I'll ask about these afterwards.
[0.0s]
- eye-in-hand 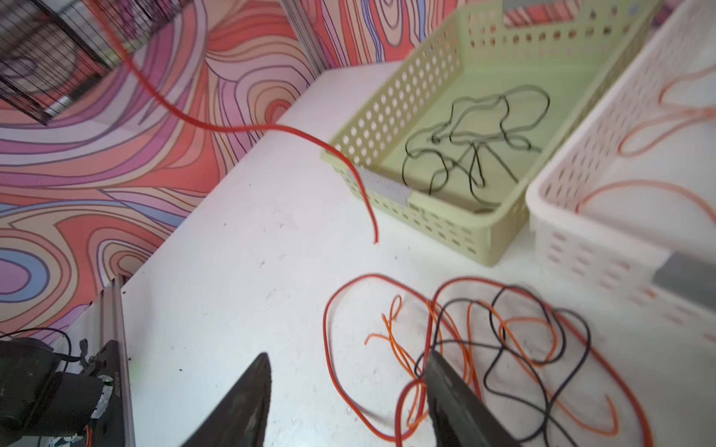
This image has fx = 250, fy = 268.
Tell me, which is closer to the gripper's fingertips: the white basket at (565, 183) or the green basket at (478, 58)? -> the white basket
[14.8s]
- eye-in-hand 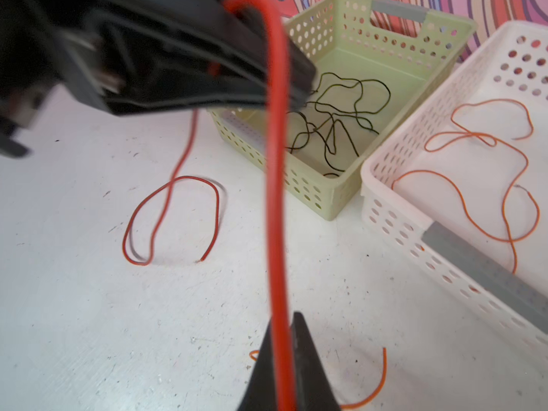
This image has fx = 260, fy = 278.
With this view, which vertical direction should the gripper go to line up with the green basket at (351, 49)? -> up
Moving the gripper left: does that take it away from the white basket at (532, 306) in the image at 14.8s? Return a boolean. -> true
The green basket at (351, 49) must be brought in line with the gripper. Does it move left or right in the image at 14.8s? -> left
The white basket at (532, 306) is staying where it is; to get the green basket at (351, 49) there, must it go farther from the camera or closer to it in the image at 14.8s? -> closer
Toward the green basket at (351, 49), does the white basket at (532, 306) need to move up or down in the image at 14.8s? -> up
